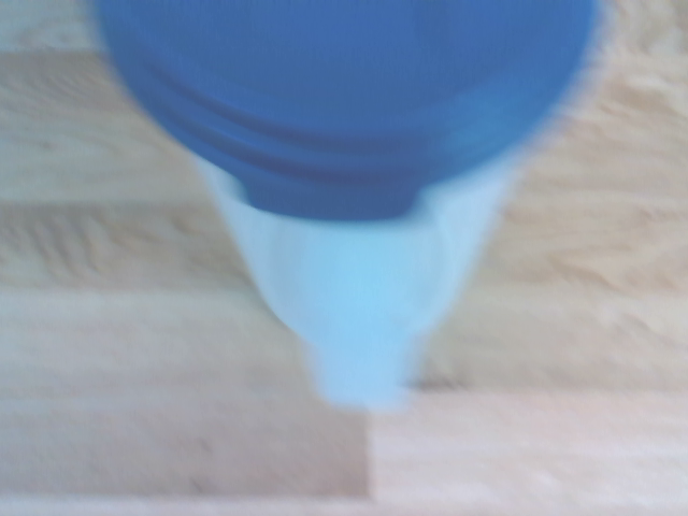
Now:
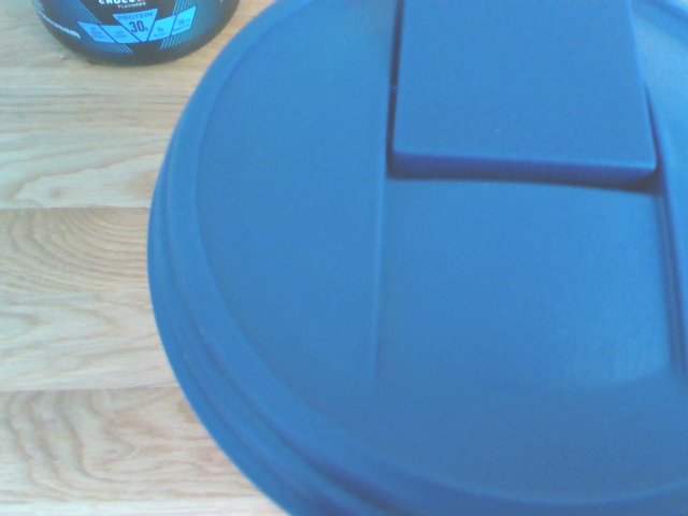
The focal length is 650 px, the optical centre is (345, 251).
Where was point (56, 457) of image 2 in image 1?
[70, 255]
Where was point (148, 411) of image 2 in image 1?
[147, 221]
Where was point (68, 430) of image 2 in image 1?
[79, 234]
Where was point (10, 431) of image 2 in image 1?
[30, 234]
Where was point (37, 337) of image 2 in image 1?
[50, 159]
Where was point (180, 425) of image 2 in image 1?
[174, 233]
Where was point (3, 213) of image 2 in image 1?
[17, 55]
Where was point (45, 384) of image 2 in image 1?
[59, 197]
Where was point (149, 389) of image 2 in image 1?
[148, 204]
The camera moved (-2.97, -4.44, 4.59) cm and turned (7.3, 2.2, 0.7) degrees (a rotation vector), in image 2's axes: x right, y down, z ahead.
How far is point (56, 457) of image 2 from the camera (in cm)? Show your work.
Same point in image 1: (70, 255)
Lens distortion: small
Without the rotation = (70, 255) rotated by (-7.3, -2.2, -0.7) degrees = (38, 343)
Shift in y = 343 - 457 = -114 px
Pixels from centre = 343 - 251 = 92 px
Depth = (focal length * move down - pixels from centre * move ahead) / shift = (650 * (-4.44) - 92 * 4.59) / (-114) = (-2886 - 422.28) / (-114) = -3308.28 / (-114) = 29.0 cm
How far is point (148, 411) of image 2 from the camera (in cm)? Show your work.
Same point in image 1: (147, 221)
Lens distortion: small
Without the rotation = (147, 221) rotated by (-7.3, -2.2, -0.7) degrees = (119, 307)
Shift in y = 307 - 411 = -104 px
Pixels from centre = 307 - 251 = 56 px
Depth = (focal length * move down - pixels from centre * move ahead) / shift = (650 * (-4.44) - 56 * 4.59) / (-104) = (-2886 - 257.04) / (-104) = -3143.04 / (-104) = 30.2 cm
